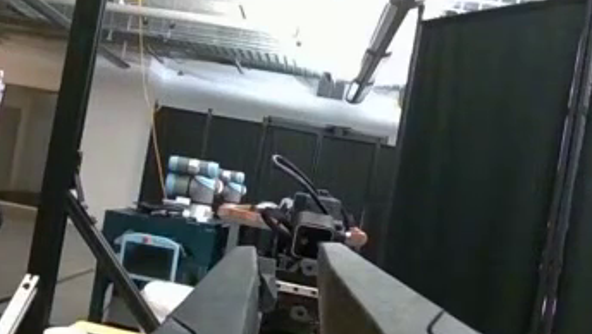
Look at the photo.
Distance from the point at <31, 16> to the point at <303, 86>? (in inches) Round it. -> 102 in
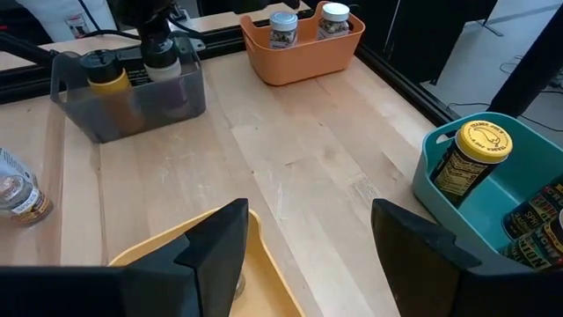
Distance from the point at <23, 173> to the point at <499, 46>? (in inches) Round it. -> 122 in
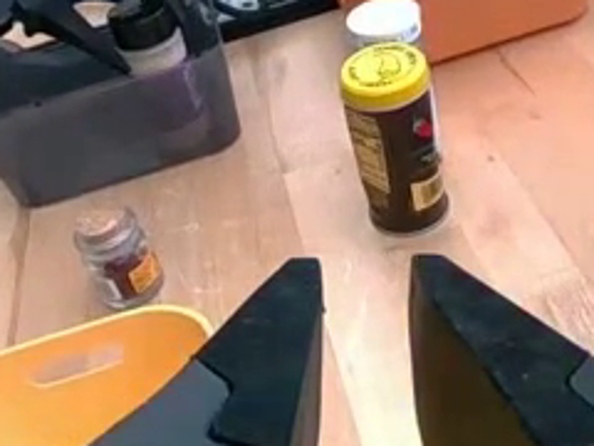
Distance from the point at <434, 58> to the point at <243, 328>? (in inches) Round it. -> 21 in
